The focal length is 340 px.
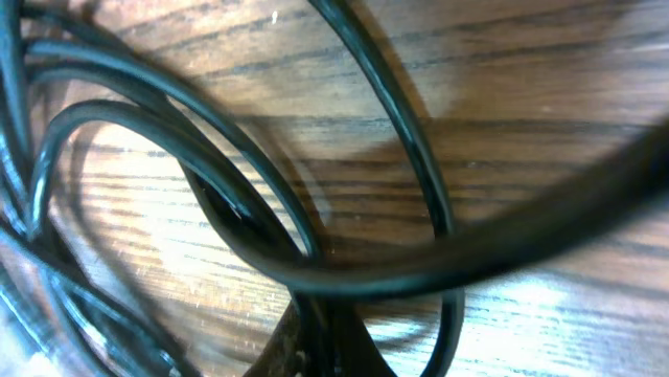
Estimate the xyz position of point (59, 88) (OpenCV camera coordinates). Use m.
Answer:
(-0.078, -0.028, 0.097)

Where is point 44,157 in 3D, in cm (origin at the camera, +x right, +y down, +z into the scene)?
(-9.0, -0.9, 10.6)

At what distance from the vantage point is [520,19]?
5.5cm

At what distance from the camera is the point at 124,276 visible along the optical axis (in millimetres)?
127

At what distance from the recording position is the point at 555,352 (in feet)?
0.258

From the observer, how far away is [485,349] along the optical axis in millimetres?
85

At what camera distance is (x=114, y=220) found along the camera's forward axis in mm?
115

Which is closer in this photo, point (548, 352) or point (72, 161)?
point (548, 352)

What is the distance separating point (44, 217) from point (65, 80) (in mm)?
56

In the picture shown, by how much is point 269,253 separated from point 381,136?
0.129 feet

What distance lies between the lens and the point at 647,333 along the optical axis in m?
0.070

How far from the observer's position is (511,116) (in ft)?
0.202

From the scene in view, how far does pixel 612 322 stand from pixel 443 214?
4.2cm

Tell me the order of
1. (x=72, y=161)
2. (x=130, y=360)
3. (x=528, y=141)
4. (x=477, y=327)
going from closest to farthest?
(x=528, y=141), (x=477, y=327), (x=72, y=161), (x=130, y=360)

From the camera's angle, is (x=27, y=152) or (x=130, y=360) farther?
(x=130, y=360)

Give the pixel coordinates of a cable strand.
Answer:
[314,274]

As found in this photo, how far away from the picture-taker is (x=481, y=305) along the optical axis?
80mm

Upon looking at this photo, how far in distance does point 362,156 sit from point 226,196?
3.4 cm
